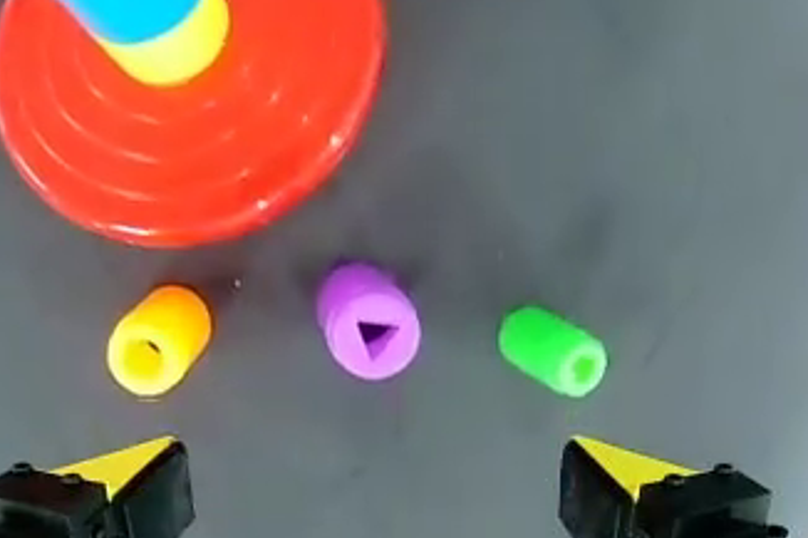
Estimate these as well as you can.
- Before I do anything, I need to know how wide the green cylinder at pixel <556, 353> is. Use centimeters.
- about 2.5 cm
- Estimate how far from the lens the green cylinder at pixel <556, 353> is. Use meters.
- about 0.193 m
